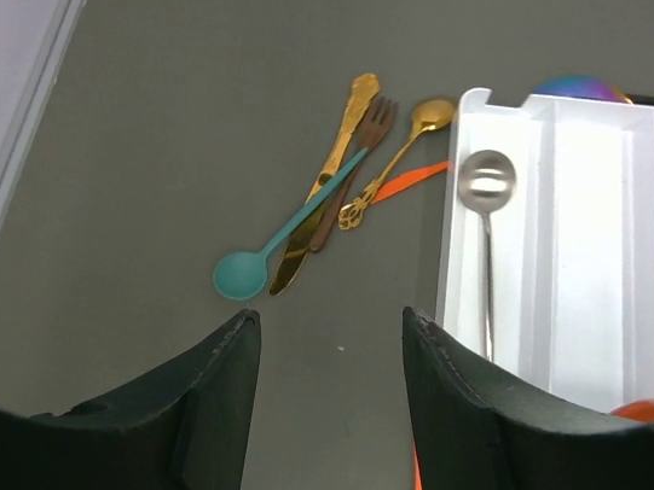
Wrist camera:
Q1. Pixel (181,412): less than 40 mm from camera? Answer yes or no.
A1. no

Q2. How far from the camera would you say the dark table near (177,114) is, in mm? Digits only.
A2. 446

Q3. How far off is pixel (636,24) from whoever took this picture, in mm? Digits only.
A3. 458

